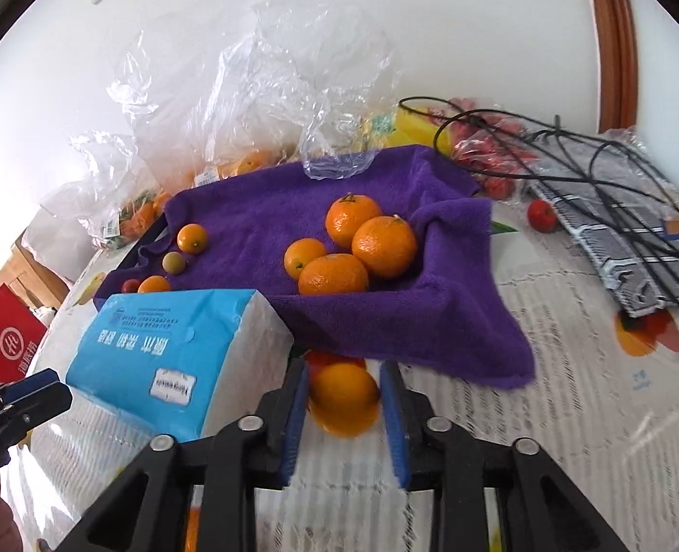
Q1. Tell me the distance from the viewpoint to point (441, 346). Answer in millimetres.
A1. 144 mm.

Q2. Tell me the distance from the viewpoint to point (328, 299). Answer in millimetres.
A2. 156 mm.

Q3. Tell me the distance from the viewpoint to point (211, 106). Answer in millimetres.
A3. 284 mm.

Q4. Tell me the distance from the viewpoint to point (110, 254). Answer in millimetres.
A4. 404 mm.

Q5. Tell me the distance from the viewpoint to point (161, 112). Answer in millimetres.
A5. 231 mm.

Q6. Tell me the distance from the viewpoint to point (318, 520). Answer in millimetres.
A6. 106 mm.

